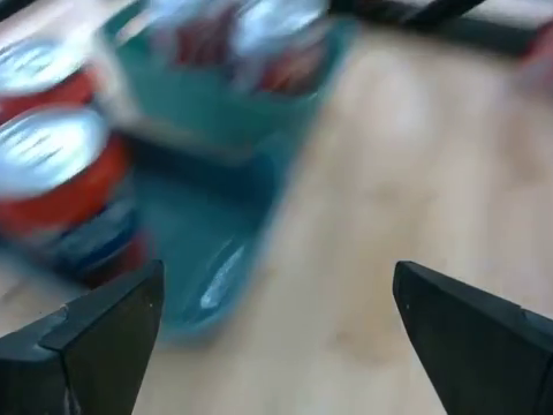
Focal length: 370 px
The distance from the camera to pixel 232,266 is 26.6 cm.
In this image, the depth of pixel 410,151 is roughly 35.2 cm.
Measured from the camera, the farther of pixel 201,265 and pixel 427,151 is pixel 427,151.
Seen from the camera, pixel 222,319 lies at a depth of 24.7 cm.
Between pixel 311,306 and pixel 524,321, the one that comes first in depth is pixel 524,321.
